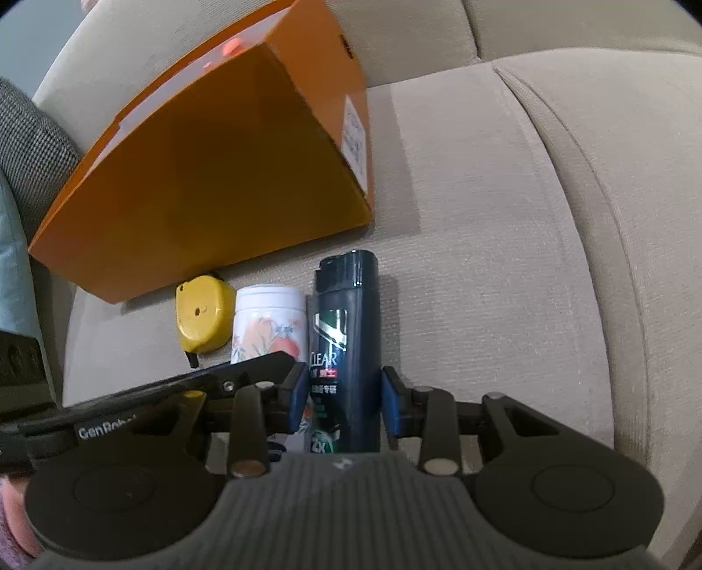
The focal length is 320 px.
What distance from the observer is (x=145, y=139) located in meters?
0.121

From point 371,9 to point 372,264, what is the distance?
25.9cm

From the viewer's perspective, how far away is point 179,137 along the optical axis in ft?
0.407

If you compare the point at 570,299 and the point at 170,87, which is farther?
the point at 170,87

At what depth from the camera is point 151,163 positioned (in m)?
0.135

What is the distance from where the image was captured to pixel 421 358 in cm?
15.4

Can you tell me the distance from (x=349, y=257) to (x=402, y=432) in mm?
75

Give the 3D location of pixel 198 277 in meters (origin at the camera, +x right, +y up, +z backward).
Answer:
(-0.105, 0.011, -0.211)

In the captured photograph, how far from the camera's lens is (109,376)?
0.256 meters

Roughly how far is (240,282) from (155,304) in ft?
0.341

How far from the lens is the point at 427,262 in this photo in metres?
0.171

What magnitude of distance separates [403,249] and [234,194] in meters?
0.094

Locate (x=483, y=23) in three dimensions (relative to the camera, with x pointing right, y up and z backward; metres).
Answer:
(0.122, 0.254, -0.215)

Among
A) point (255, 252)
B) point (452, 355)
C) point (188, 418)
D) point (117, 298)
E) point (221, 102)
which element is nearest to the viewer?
point (188, 418)

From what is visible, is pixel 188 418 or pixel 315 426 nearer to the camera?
pixel 188 418

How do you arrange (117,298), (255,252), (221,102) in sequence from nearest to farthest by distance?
(221,102), (255,252), (117,298)

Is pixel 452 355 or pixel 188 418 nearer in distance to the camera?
pixel 188 418

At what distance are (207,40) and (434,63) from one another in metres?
0.222

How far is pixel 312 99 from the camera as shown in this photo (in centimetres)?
12.3

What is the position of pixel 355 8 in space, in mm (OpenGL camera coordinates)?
(2, 260, -218)

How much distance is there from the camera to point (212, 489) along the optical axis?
0.158ft

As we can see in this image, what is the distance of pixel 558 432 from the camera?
0.208ft

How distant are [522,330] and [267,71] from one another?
153mm
